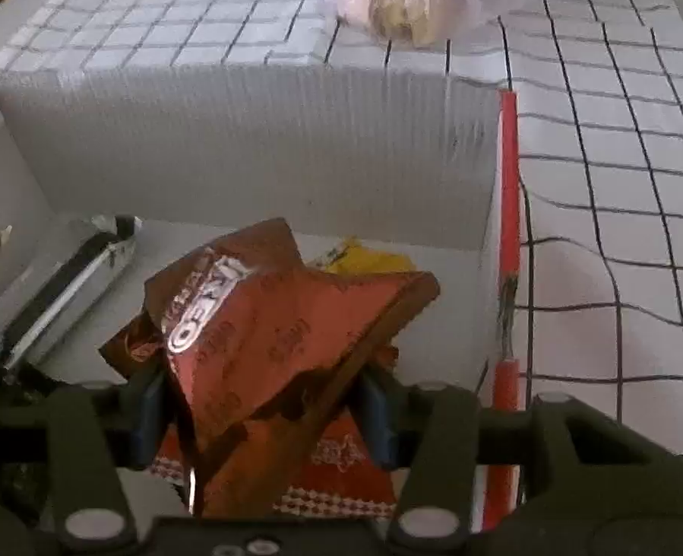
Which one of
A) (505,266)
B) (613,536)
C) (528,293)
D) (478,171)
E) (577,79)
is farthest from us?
(577,79)

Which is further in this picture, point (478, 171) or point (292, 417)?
point (478, 171)

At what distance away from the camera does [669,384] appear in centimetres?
23.6

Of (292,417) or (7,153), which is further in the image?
(7,153)

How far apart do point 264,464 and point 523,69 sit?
1.195 feet

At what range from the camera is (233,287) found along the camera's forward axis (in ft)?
0.387

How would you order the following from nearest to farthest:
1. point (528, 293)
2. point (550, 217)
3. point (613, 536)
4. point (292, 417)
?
point (613, 536) → point (292, 417) → point (528, 293) → point (550, 217)

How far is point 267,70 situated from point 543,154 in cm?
19.1

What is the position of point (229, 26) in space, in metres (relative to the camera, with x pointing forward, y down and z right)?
(0.451, -0.218, -0.093)

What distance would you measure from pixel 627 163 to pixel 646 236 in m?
0.059

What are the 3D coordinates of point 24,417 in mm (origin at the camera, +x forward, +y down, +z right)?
(79, 24, -50)

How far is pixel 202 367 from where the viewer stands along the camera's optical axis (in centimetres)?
11.0

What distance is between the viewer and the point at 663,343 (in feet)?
0.816

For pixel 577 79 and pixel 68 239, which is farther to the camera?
pixel 577 79

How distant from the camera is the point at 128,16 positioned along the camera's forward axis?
1.585 ft

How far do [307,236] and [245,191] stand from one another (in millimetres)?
42

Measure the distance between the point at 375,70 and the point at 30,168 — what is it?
0.710ft

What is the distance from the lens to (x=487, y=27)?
1.335ft

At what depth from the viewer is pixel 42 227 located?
1.046 feet

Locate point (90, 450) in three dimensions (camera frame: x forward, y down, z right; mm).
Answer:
(70, 24, -33)

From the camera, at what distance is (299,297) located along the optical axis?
0.120m

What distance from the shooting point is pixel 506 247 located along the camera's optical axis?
173 millimetres
